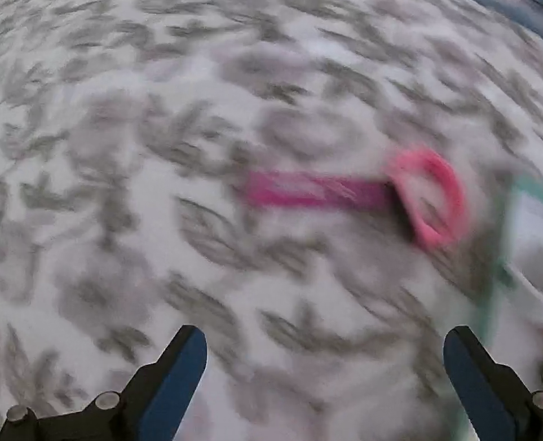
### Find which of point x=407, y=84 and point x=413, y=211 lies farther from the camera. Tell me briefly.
That would be point x=407, y=84.

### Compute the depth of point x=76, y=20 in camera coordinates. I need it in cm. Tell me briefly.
Somewhere near 30.3 cm.

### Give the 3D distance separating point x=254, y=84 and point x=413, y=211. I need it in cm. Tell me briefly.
Just about 15.0 cm.

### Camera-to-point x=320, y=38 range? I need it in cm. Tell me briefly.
About 26.9 cm.

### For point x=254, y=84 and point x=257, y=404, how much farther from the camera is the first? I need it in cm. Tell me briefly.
About 8.0 cm further away.

